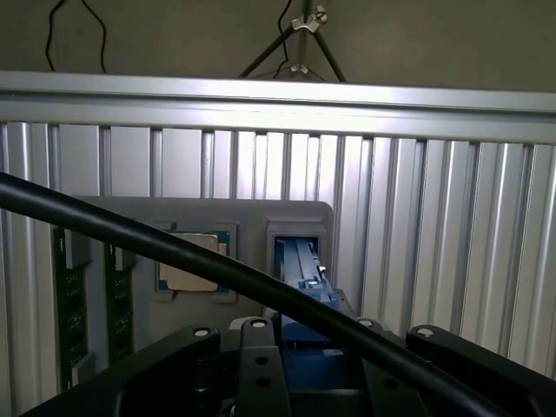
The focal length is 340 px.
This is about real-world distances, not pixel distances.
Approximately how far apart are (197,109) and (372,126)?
0.131 m

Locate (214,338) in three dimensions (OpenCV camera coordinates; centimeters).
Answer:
(-1.9, 3.8, 10.2)

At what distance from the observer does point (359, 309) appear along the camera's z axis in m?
0.268

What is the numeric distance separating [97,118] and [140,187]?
6.1 centimetres

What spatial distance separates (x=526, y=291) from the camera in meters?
0.266

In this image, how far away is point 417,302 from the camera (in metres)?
0.267

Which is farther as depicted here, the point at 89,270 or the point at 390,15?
the point at 390,15

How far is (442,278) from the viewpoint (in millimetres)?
265

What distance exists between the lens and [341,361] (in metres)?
0.106

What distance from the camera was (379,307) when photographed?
26.8cm

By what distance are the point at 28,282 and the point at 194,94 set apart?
201 mm

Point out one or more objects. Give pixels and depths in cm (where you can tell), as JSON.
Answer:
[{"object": "black cable", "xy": [175, 248]}, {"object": "disk", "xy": [300, 270], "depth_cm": 16.2}]

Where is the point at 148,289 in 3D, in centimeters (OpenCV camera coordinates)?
(-10.0, 6.0, 26.1)

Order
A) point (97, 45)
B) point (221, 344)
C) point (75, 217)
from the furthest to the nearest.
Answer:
point (97, 45), point (221, 344), point (75, 217)

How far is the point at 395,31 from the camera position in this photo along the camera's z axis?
1122 millimetres

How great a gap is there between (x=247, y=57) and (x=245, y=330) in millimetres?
1139

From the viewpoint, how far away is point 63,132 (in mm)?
257

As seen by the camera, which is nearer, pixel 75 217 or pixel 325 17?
pixel 75 217
